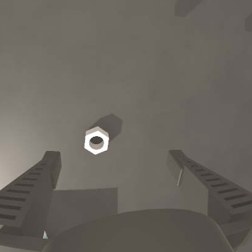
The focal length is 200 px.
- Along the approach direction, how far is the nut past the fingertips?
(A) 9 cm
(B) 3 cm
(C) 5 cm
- (A)
